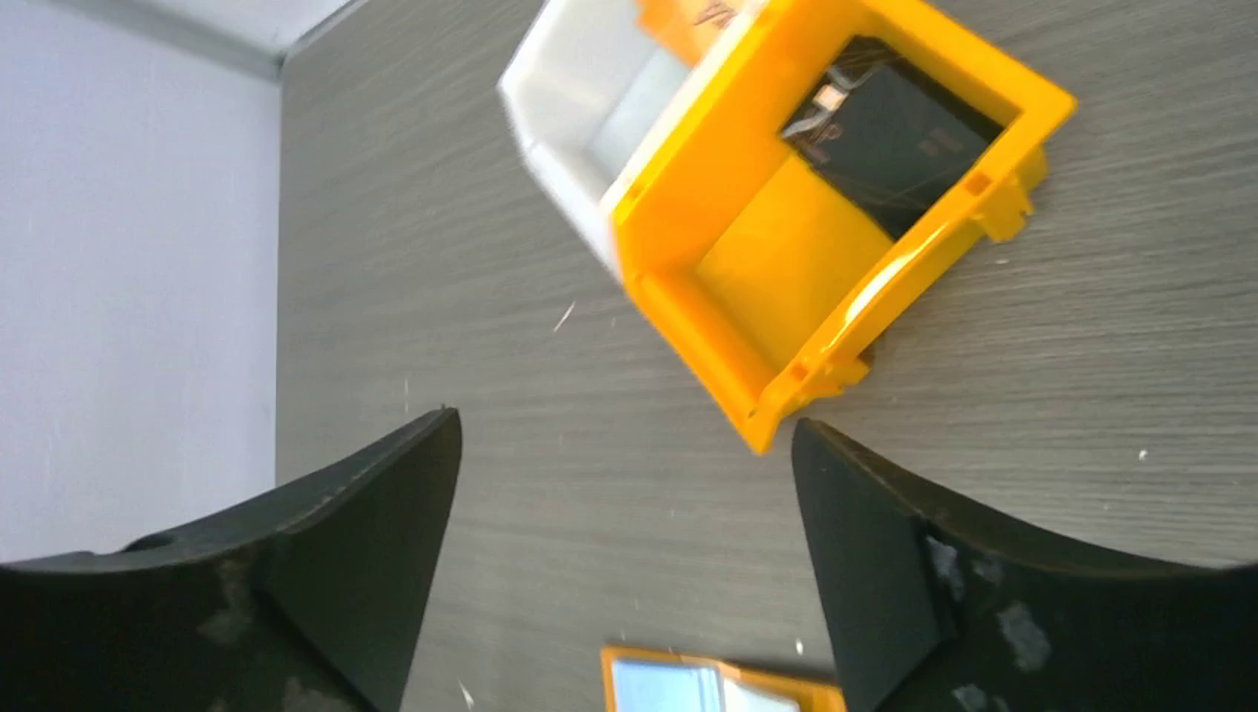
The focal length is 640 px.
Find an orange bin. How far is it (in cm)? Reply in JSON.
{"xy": [770, 281], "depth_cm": 33.6}
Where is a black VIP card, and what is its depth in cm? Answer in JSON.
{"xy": [884, 132], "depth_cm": 27.4}
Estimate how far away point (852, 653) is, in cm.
11.0
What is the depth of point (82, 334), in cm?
60.4
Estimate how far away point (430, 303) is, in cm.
52.5
